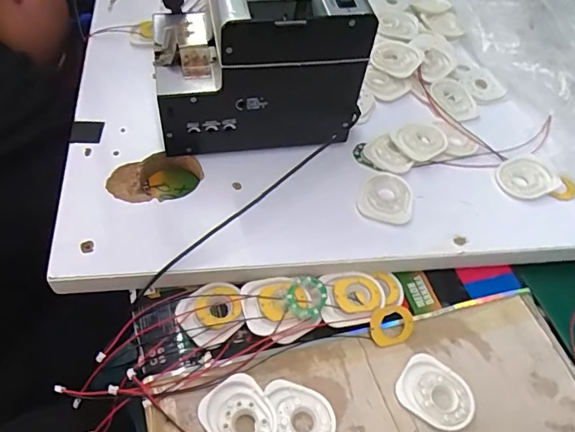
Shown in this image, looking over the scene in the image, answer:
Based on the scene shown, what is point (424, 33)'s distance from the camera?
596 millimetres

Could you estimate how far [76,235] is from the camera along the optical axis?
40.6 cm

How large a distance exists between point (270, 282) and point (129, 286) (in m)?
0.120

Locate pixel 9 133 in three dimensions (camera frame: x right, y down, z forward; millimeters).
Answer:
(-291, -87, 483)

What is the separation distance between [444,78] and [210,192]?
1.000 feet

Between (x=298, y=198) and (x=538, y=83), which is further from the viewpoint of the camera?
(x=538, y=83)

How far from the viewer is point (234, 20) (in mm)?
362

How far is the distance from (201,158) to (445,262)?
0.820ft

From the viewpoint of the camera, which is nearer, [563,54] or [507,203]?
[507,203]

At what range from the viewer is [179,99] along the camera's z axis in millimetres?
403

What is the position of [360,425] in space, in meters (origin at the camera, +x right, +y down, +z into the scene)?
(0.055, 0.160, 0.369)

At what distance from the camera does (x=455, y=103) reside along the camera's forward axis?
54.3cm

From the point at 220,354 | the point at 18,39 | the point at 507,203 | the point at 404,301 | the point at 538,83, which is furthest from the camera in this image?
the point at 18,39

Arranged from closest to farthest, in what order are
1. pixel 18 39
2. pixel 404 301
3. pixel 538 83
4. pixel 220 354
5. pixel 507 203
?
pixel 220 354 < pixel 404 301 < pixel 507 203 < pixel 538 83 < pixel 18 39

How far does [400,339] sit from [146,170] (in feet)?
0.943

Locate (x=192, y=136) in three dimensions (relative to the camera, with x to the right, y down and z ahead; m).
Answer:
(-0.089, -0.074, 0.443)

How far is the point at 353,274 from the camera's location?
1.401ft

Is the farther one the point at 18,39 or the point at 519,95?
the point at 18,39

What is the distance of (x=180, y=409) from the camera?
0.355m

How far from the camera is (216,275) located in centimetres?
40.5

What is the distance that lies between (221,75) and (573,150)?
34.5 centimetres

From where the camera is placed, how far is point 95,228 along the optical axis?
0.413 metres

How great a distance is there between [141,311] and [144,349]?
0.031 meters
